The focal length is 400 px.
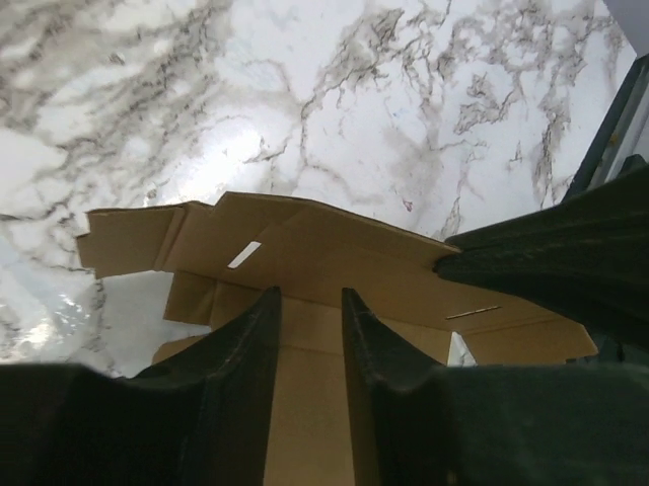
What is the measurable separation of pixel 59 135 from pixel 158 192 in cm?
4.8

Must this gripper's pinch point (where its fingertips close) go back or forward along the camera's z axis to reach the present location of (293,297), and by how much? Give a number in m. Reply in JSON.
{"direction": "forward", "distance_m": 0.058}

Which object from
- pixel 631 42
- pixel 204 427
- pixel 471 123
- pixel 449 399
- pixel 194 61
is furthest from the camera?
pixel 631 42

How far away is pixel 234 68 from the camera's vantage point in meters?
0.223

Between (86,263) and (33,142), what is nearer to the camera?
(86,263)

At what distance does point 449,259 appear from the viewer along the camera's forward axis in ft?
0.442

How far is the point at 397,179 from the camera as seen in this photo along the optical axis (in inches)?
10.29

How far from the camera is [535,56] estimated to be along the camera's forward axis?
1.203 feet

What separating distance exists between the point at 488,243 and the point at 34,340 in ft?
0.580

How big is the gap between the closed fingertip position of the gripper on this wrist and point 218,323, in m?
0.064

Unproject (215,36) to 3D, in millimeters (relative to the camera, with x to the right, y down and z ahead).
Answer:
(-63, -119, 221)

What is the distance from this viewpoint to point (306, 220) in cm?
11.9

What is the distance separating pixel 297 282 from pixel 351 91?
0.468 feet

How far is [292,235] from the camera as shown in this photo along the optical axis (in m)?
0.132

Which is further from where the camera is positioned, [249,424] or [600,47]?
[600,47]

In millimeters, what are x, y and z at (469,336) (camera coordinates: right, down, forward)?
(90, 56, 251)

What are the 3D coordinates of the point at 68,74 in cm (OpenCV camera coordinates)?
(-12.1, -8.1, 18.3)

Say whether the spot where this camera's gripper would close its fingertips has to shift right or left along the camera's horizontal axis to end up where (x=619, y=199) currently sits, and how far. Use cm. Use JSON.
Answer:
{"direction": "right", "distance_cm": 7.8}

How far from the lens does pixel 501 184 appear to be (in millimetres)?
309

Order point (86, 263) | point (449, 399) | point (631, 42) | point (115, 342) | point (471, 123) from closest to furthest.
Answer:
point (449, 399) → point (86, 263) → point (115, 342) → point (471, 123) → point (631, 42)

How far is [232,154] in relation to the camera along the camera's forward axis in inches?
8.37

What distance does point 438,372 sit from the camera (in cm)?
3.4

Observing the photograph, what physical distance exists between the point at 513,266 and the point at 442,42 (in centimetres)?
25.9

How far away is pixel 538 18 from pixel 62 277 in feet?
1.479

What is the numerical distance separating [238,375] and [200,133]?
163 millimetres

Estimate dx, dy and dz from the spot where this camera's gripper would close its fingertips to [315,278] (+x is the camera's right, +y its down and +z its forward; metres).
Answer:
(0.001, -0.005, 0.026)

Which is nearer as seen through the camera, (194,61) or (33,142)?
(33,142)
